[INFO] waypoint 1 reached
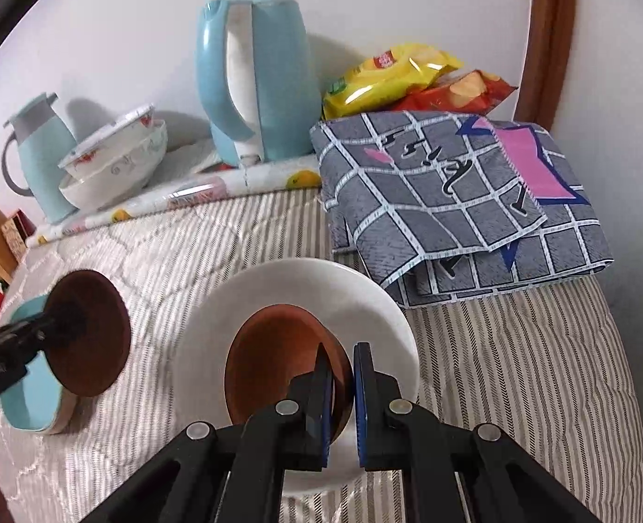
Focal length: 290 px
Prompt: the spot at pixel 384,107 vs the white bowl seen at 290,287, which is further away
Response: The spot at pixel 384,107.

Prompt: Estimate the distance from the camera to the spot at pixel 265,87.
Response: 255 millimeters.

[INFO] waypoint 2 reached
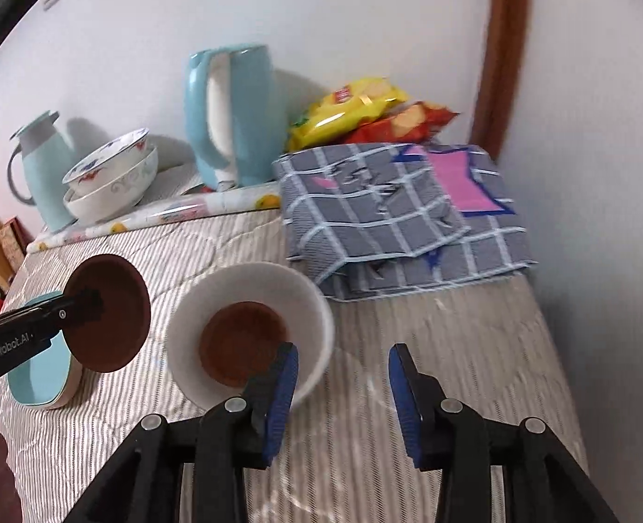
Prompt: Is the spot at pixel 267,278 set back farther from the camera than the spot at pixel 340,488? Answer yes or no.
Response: Yes.

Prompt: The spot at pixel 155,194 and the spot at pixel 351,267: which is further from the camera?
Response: The spot at pixel 155,194.

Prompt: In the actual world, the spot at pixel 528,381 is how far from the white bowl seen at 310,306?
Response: 213 millimeters.

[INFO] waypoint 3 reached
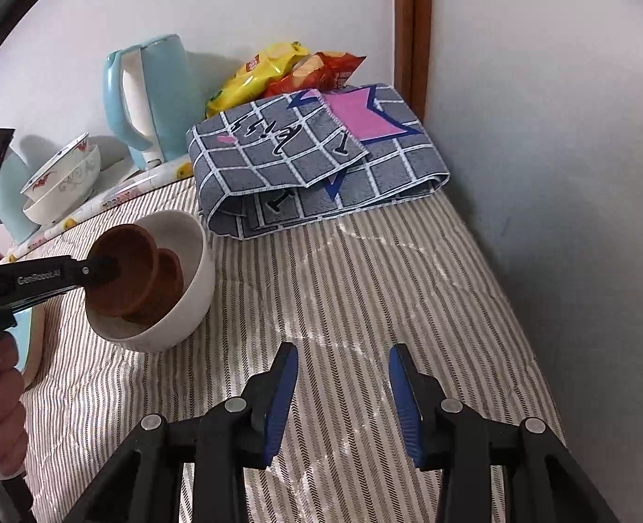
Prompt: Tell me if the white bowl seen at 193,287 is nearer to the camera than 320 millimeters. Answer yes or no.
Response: Yes.

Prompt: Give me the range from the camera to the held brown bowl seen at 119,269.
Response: 186 millimeters.

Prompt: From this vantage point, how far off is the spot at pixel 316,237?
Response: 267 millimeters.

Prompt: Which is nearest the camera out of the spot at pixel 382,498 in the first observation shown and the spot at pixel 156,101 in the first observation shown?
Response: The spot at pixel 382,498 in the first observation shown.

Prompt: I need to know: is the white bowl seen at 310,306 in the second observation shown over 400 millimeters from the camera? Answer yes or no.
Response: No.

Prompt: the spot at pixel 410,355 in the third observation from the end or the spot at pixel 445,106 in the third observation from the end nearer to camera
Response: The spot at pixel 410,355 in the third observation from the end.

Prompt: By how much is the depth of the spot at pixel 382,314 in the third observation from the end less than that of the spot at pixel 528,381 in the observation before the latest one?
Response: 54 millimeters.

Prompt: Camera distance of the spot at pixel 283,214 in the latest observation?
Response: 276 millimeters.

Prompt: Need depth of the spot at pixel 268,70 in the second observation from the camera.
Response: 314 millimeters.

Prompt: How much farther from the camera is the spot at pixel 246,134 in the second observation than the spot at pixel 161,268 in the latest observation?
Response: 132 millimeters.

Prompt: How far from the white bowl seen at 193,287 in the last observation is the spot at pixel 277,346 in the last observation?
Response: 76 millimeters.

